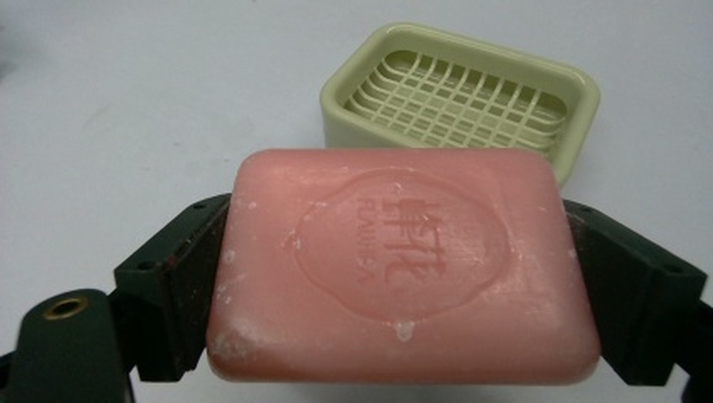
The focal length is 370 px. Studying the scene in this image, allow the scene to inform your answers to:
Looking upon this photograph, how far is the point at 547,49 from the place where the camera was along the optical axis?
0.770 ft

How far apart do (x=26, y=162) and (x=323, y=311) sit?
0.818ft

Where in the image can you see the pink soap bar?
(396,262)

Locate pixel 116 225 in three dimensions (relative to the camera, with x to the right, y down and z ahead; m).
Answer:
(-0.125, 0.013, 0.190)

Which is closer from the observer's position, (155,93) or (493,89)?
(493,89)

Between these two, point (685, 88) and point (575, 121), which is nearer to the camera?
point (575, 121)

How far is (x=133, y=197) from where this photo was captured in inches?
7.82

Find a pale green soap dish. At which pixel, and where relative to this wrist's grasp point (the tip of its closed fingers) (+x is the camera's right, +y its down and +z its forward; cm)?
(461,94), offset (4.9, -6.4, 8.6)

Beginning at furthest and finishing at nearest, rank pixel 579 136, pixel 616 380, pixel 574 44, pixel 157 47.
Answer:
pixel 157 47
pixel 574 44
pixel 579 136
pixel 616 380

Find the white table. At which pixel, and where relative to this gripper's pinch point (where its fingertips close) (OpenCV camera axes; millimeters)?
(126, 101), offset (-162, -73, 130)

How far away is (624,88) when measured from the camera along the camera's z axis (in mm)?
212

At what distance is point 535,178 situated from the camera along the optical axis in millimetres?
83

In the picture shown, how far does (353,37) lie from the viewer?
258mm

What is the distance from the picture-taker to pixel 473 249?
7.4 cm

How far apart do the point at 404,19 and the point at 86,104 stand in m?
0.227

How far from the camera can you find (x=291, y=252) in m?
0.075

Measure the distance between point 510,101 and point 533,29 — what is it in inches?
3.72

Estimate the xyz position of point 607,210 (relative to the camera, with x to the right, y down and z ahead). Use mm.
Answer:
(119, 5, 171)

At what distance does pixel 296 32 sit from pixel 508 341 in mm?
261

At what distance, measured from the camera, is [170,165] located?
0.686 ft
